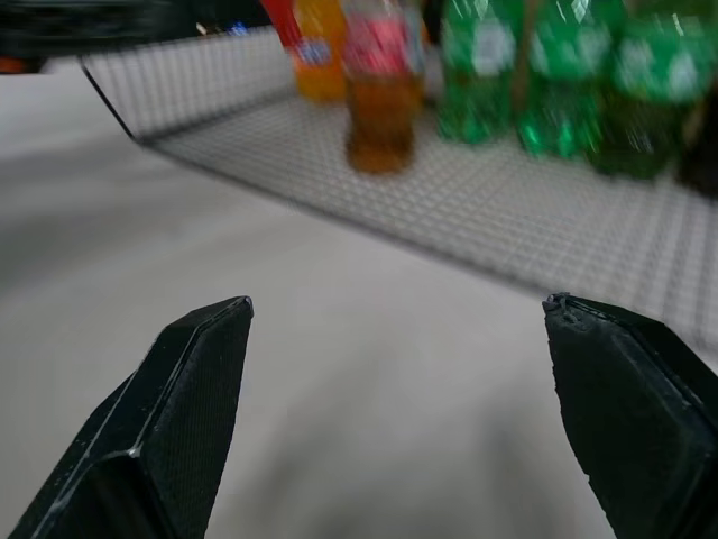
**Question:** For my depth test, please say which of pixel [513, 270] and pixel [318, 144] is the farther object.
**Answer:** pixel [318, 144]

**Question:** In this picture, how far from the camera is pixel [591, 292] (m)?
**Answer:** 0.215 m

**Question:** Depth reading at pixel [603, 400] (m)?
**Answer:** 0.075 m

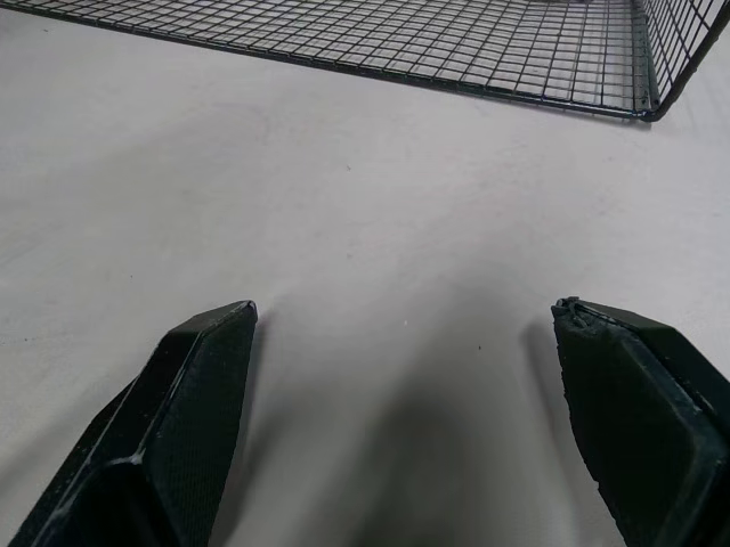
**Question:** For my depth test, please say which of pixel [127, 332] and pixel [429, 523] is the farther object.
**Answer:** pixel [127, 332]

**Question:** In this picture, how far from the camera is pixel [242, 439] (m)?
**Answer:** 0.092 m

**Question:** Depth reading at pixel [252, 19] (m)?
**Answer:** 0.254 m

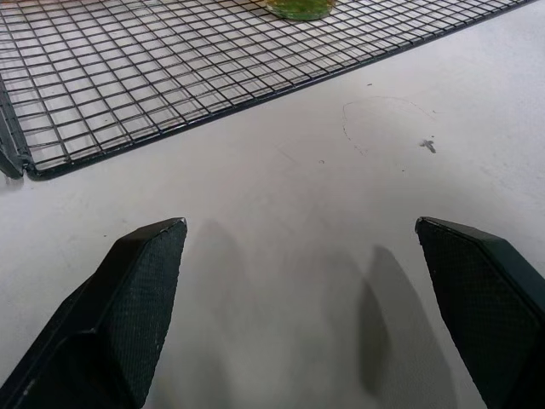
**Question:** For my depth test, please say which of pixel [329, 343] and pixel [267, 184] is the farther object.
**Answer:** pixel [267, 184]

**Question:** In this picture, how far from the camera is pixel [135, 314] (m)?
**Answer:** 0.068 m

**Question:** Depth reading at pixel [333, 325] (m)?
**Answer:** 0.096 m

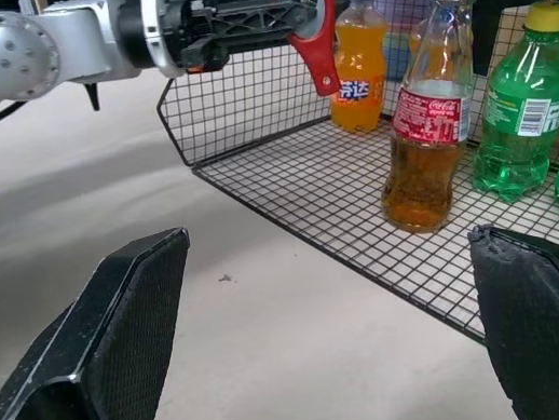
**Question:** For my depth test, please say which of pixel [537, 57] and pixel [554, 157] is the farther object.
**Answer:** pixel [554, 157]

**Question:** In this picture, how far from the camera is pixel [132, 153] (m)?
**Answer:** 0.455 m

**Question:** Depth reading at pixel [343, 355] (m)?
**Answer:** 0.231 m

